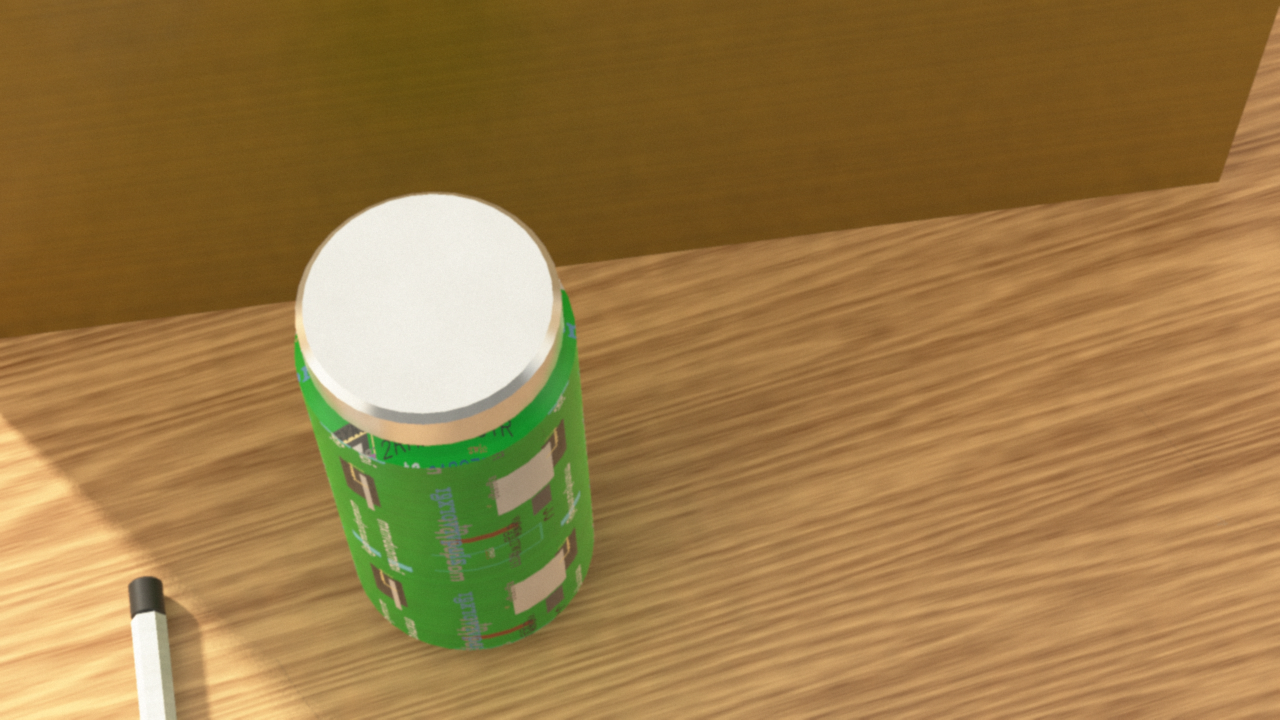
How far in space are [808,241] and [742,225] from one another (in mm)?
23

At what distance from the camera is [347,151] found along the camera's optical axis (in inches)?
27.50

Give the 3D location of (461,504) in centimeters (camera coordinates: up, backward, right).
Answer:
(-3.6, -62.0, -4.4)

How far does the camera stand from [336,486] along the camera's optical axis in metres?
0.645

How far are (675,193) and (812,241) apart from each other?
54mm

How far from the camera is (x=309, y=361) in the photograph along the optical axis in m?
0.594

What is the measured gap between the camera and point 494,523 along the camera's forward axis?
63.4 centimetres

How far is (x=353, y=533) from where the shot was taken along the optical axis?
666mm

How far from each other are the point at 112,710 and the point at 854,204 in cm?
26.5

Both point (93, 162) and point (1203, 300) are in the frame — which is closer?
point (93, 162)

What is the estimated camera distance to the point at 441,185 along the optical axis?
28.36 inches

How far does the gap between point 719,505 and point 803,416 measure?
0.038 metres

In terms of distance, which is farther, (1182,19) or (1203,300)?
(1203,300)

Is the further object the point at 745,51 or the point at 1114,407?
the point at 1114,407

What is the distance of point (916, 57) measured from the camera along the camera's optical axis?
2.283 feet

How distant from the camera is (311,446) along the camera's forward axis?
74.3 cm

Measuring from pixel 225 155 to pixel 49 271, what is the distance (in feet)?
0.253

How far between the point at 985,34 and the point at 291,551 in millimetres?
247

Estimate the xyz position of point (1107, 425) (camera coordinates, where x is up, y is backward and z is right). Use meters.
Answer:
(-0.019, -0.741, 0.138)

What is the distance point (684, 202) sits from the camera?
74.7 centimetres

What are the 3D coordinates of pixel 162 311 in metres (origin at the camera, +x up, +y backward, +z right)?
(0.015, -0.761, -0.145)
